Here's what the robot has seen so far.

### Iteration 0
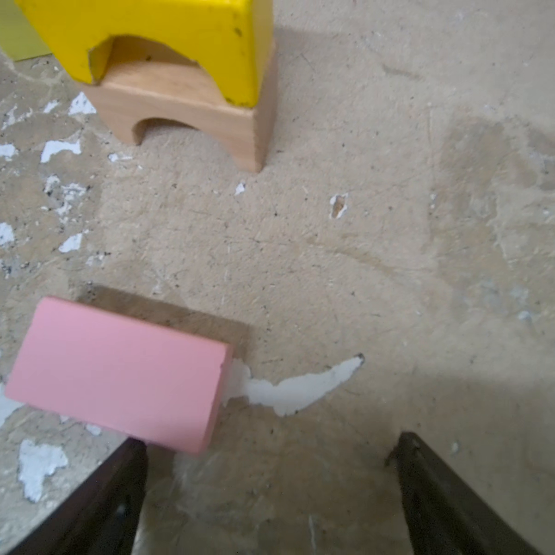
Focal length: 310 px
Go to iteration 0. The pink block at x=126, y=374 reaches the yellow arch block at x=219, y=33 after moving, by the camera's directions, 2.9cm right, 7.8cm up and 1.6cm back.

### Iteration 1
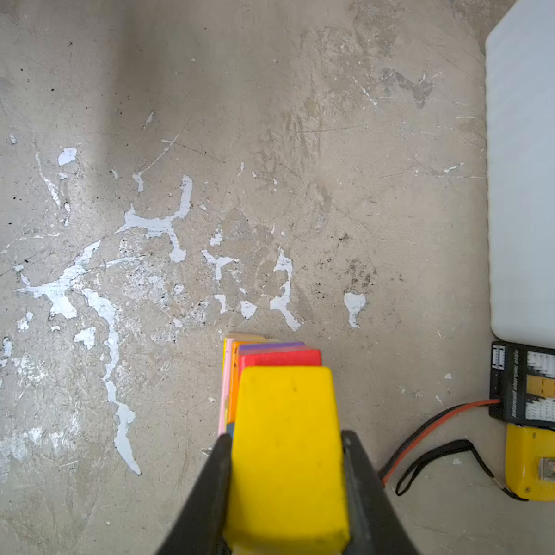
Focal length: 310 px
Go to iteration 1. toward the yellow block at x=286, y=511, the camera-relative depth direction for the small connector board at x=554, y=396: closer
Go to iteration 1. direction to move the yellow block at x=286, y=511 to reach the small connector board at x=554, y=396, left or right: right
